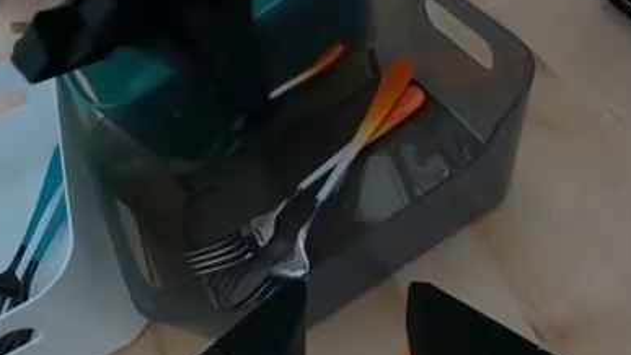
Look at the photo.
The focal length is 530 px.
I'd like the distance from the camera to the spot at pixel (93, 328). 10.4 inches
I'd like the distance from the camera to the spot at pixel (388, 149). 12.5 inches
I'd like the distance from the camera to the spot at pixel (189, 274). 11.8 inches
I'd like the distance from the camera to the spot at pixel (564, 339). 9.0 inches
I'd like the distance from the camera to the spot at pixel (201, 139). 13.2 inches
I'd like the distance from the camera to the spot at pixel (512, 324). 9.4 inches
